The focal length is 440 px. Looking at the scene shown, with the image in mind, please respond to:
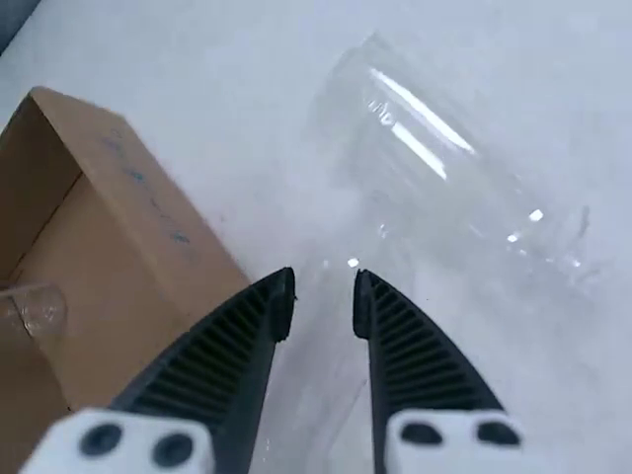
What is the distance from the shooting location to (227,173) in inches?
9.81

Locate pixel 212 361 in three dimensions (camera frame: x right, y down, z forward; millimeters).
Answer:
(-25, 27, 98)

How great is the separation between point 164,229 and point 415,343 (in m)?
0.167

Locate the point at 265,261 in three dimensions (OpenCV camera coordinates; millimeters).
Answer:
(-32, 13, 238)

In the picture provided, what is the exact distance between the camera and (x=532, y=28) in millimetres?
194

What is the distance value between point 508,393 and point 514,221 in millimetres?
71

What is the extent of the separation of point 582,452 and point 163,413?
162 mm

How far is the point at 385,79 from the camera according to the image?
22.0 centimetres

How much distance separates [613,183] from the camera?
17.5 cm

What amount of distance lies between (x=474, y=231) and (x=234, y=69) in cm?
16.3

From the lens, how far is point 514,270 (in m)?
0.187

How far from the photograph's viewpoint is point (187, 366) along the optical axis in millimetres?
95

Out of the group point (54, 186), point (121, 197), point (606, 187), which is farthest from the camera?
point (54, 186)

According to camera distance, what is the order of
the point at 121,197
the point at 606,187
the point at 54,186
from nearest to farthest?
the point at 606,187 → the point at 121,197 → the point at 54,186

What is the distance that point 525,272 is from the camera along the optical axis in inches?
7.27

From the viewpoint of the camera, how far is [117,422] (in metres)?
0.075

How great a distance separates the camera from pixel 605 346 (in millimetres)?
171

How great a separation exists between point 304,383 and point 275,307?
4.40 inches

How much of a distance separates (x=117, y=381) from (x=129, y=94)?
18.6 cm

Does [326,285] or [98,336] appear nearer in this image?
[326,285]

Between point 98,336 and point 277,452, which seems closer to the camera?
point 277,452

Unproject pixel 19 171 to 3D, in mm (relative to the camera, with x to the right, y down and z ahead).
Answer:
(-196, -42, 287)

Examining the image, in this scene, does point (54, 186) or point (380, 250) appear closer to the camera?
point (380, 250)
